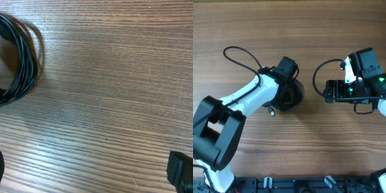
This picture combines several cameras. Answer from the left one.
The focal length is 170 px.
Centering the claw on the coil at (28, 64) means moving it 8.1 cm to the left and 1.4 cm up.
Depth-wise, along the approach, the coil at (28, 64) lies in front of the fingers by 15.6 cm.
